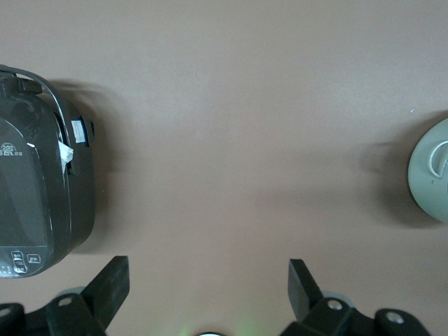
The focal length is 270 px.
- How close are the fingertips to the large black rice cooker at <34, 189>, distance-wise?
[a] 163 cm
[b] 44 cm
[c] 84 cm
- b
